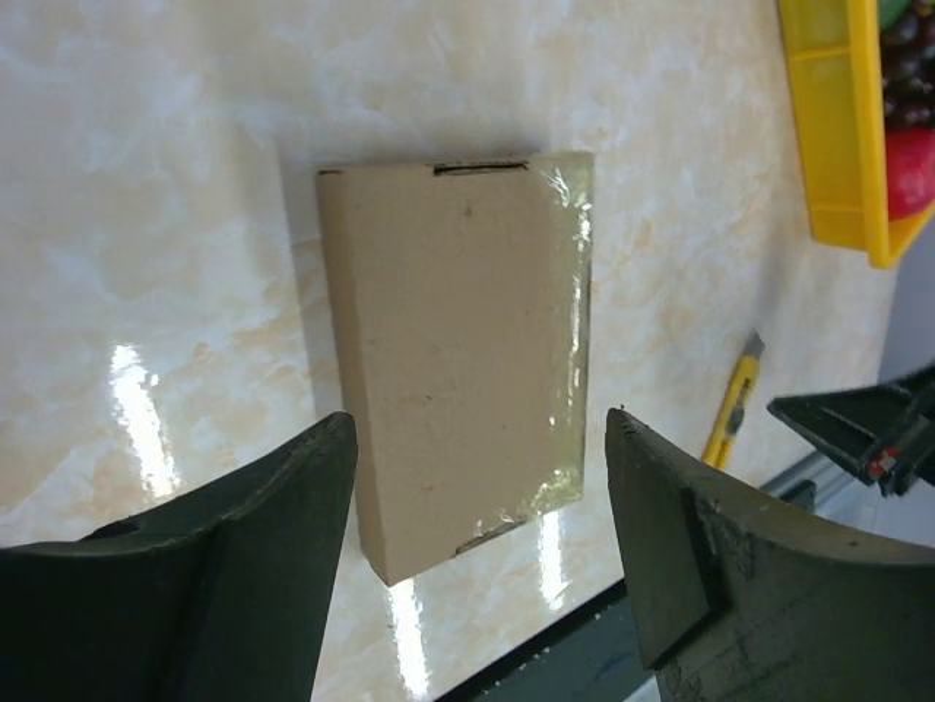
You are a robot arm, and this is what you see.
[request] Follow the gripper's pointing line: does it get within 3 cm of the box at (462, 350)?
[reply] No
